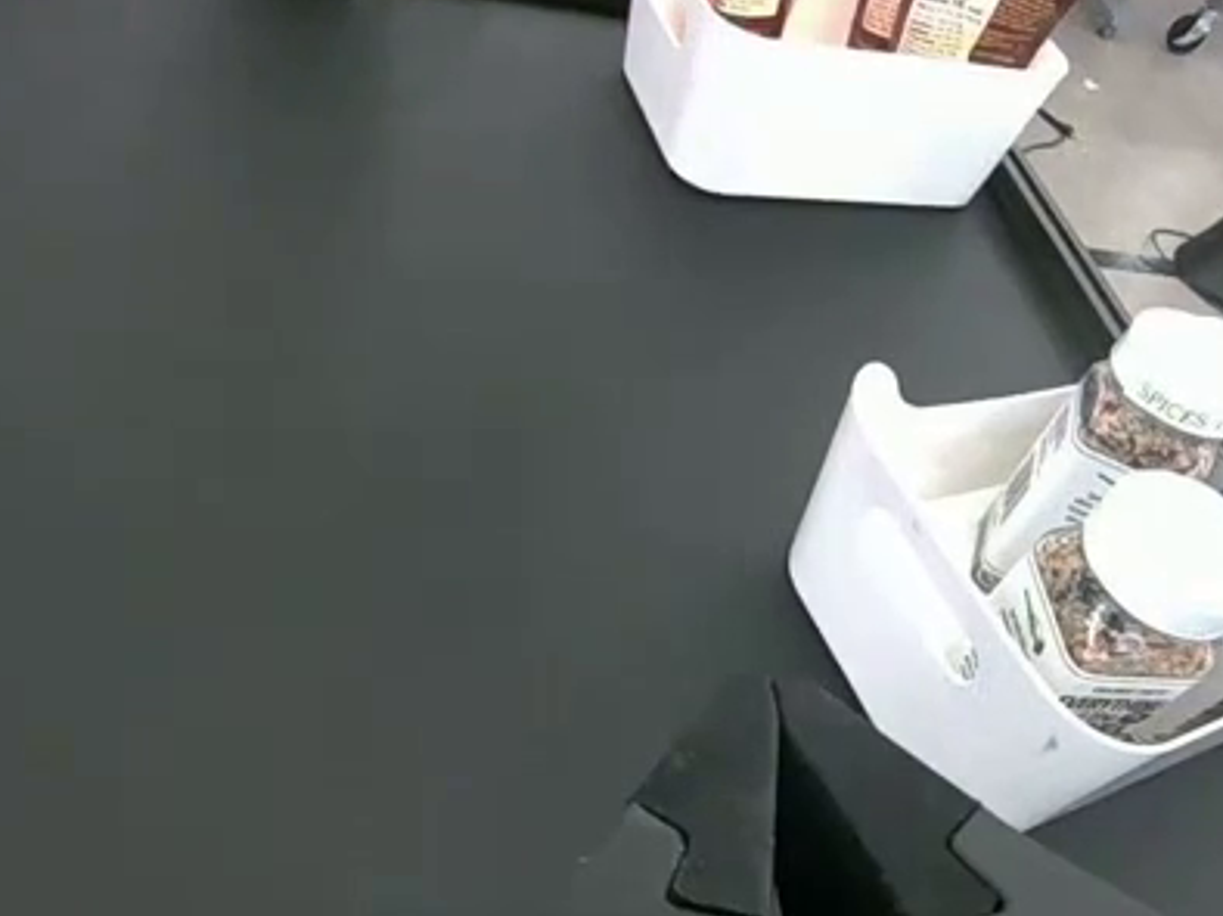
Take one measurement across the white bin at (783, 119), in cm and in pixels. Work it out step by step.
Physical span: about 20.2 cm
Edges: (624, 74), (1013, 141)
Span in the image = sqrt((1013 - 624)^2 + (141 - 74)^2) = 395 px
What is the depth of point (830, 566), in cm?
32.8
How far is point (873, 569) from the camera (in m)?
0.306
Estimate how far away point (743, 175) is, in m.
0.482
